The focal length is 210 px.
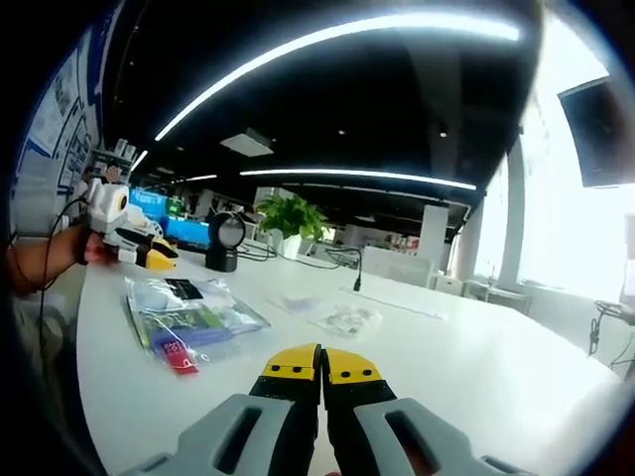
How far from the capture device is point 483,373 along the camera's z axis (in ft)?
0.572

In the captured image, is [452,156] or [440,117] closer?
[440,117]

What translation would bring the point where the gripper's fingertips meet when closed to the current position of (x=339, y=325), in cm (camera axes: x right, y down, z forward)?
(0.4, 6.6, 17.1)

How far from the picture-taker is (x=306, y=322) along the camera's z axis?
28.2cm

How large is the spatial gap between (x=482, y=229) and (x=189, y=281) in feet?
14.353

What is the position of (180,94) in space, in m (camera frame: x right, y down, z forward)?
(-2.504, -2.511, 2.139)

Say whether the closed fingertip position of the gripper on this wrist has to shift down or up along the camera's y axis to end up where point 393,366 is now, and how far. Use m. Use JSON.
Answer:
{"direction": "down", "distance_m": 0.080}

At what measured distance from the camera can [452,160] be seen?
2.913 metres

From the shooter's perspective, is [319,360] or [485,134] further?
[485,134]

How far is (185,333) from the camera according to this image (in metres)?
0.141

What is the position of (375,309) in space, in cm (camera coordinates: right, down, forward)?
(9.7, 13.8, 42.4)

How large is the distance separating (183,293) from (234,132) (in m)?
4.381

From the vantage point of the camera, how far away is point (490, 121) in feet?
5.705

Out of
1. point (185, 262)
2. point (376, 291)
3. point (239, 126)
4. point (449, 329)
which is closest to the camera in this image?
point (449, 329)

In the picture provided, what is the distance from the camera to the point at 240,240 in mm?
473

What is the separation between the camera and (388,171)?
3.914 metres

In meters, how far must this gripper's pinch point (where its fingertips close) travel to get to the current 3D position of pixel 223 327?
0.137

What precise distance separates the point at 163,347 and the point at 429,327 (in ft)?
1.339

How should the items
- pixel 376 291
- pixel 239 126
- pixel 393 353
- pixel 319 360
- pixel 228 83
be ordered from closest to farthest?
pixel 319 360, pixel 393 353, pixel 376 291, pixel 228 83, pixel 239 126

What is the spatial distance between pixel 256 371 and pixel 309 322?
14.5cm

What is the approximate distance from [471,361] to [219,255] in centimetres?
51.7

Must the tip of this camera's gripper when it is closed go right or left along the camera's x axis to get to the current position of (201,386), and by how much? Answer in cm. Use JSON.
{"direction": "left", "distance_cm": 10.1}

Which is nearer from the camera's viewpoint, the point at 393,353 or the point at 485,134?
the point at 393,353

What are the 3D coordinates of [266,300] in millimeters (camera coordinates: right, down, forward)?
(-106, 94, 333)

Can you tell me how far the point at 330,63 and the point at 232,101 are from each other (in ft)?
5.888

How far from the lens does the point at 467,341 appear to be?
28.9cm

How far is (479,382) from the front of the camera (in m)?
0.156
